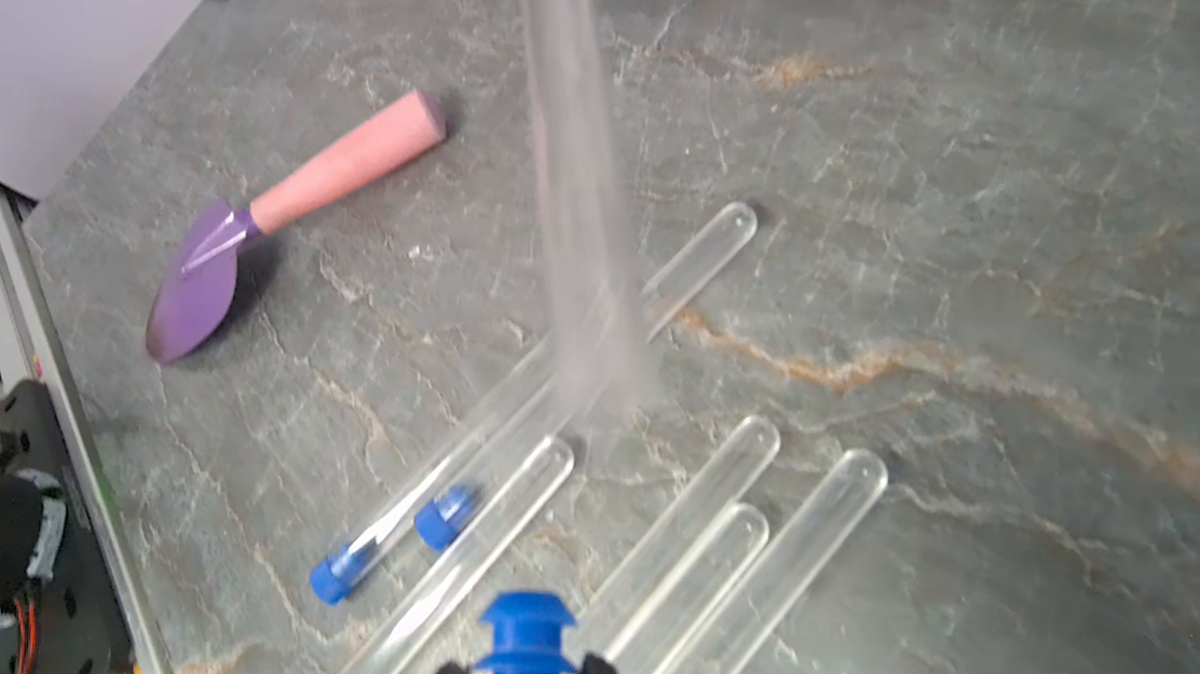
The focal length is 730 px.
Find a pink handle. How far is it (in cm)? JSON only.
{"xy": [403, 132], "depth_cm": 33.6}
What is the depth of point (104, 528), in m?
0.366
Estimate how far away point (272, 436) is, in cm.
33.3
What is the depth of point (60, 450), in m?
0.399
